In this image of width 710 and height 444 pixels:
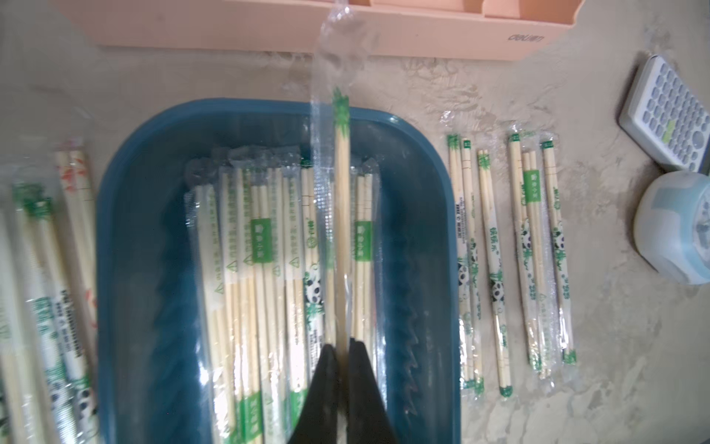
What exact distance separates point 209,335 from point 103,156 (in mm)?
119

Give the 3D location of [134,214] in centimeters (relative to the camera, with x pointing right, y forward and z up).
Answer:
(-9.1, 10.7, 0.1)

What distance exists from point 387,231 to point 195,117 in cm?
13.1

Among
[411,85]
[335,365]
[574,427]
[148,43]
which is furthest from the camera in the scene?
[574,427]

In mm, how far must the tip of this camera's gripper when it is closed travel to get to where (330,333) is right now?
75

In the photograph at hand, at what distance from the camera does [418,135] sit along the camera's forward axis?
12.6 centimetres

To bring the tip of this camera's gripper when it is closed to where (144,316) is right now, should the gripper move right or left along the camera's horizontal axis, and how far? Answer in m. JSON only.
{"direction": "left", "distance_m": 0.090}

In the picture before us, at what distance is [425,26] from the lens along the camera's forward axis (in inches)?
6.23

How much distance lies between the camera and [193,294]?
0.150 meters

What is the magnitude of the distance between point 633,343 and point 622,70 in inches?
10.41

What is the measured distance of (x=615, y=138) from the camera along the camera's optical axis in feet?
0.811

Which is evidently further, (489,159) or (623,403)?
(623,403)

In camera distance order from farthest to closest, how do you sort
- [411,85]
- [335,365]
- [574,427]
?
[574,427] > [411,85] > [335,365]

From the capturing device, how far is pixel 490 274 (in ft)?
0.672

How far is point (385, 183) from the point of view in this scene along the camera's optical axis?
7.03 inches

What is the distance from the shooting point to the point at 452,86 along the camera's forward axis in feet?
0.654

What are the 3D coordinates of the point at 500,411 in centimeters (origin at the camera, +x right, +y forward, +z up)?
(13.7, 21.7, -16.0)

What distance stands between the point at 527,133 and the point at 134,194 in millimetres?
281

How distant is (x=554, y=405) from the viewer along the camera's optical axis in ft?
0.772

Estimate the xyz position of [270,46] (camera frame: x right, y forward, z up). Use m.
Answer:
(-0.050, 0.163, 0.104)

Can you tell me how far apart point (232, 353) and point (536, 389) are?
265 mm

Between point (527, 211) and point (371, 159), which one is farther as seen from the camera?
point (527, 211)

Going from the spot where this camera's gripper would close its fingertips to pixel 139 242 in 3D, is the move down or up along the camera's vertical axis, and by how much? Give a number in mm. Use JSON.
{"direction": "up", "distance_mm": 40}

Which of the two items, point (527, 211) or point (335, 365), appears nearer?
point (335, 365)

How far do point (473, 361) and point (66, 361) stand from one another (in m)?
0.274

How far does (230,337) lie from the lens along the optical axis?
15.3 centimetres

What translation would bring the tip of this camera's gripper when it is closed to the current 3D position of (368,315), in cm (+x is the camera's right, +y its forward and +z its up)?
(1.6, 7.6, -1.3)
